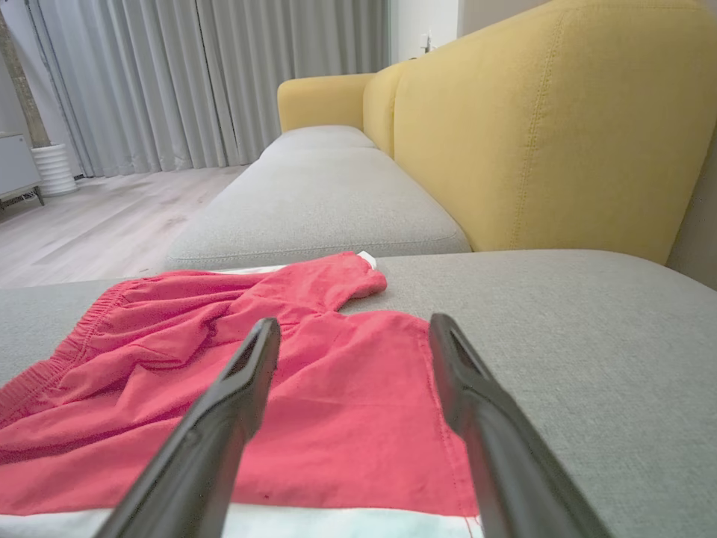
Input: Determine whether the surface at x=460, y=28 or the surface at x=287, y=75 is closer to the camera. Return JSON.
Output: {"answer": "surface at x=460, y=28"}
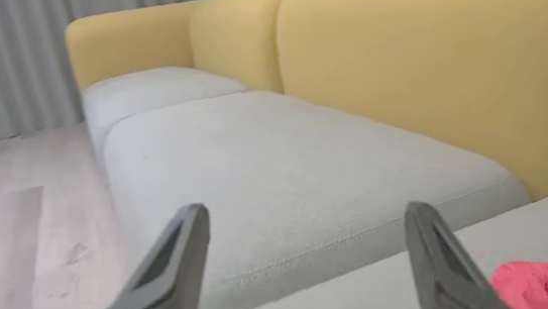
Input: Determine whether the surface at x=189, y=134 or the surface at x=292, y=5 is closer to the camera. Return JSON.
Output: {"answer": "surface at x=189, y=134"}
